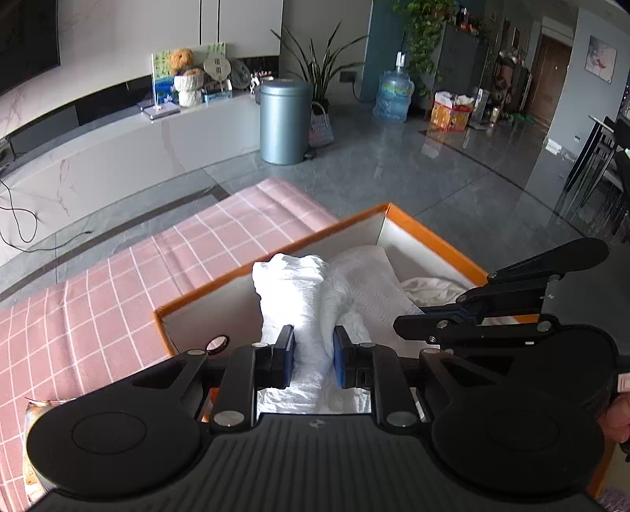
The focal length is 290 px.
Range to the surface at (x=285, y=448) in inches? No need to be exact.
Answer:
roughly 2 inches
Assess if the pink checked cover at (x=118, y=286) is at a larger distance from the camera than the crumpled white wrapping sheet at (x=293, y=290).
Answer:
yes
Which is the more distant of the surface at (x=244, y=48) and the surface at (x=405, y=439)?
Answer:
the surface at (x=244, y=48)
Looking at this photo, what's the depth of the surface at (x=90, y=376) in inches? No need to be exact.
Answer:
roughly 8 inches
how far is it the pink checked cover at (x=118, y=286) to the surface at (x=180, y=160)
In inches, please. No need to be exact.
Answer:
roughly 44 inches
